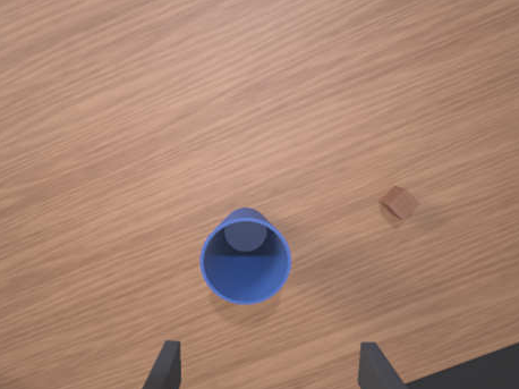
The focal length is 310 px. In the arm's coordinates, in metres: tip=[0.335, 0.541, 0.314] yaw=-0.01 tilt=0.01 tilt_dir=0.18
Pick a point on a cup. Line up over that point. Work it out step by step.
Cup: pixel (245, 258)
Where the gripper would land: (254, 221)
Gap right in the image ≈ -0.011 m
Gap up in the image ≈ -0.039 m
Image right, in the arm's axes = (cos(yaw), sin(yaw)) = (cos(-0.01), sin(-0.01)) = (1.000, -0.010)
Image up, in the arm's axes = (-sin(yaw), cos(yaw)) = (0.010, 1.000)
Move = gap right × image right + gap up × image up = -0.011 × (1.000, -0.010) + (-0.039) × (0.010, 1.000) = (-0.011, -0.039) m
New position = tip + move = (0.335, 0.541) + (-0.011, -0.039) = (0.324, 0.502) m
Length of the move = √((-0.011)² + (-0.039)²) = 0.041 m
Lined up before the move (within 0.02 m)? 0.041 ≥ 0.02, so no
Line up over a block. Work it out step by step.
Block: pixel (399, 202)
Where the gripper would land: (254, 221)
Gap right in the image ≈ 0.161 m
Gap up in the image ≈ 0.029 m
Image right, in the arm's axes = (cos(yaw), sin(yaw)) = (cos(-0.01), sin(-0.01)) = (1.000, -0.010)
Image up, in the arm's axes = (-sin(yaw), cos(yaw)) = (0.010, 1.000)
Move = gap right × image right + gap up × image up = 0.161 × (1.000, -0.010) + 0.029 × (0.010, 1.000) = (0.161, 0.027) m
New position = tip + move = (0.335, 0.541) + (0.161, 0.027) = (0.496, 0.568) m
Length of the move = √(0.161² + 0.027²) = 0.163 m
Lined up before the move (within 0.02 m)? 0.163 ≥ 0.02, so no
